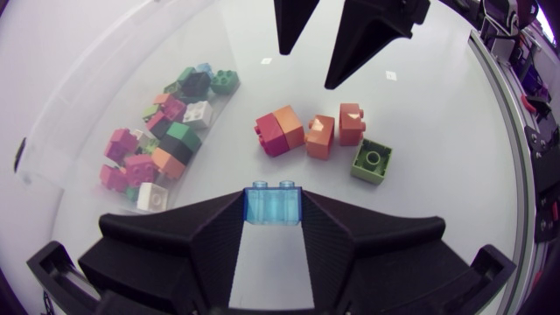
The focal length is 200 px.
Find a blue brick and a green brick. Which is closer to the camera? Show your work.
Blue brick: pixel (274, 199), depth ~ 10.0 cm
Green brick: pixel (372, 161), depth ~ 16.8 cm
Compare the depths: 10.0 < 16.8
Closer: blue brick
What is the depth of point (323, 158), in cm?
19.0
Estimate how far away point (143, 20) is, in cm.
10.7
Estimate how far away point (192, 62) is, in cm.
18.6
